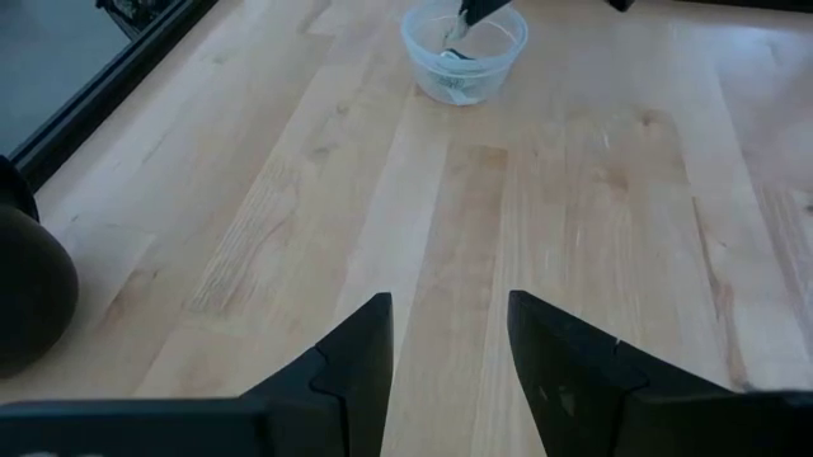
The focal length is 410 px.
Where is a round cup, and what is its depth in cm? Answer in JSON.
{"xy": [461, 67], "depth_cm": 32.8}
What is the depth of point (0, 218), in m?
0.203
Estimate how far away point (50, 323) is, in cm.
22.5
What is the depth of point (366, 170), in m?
0.325
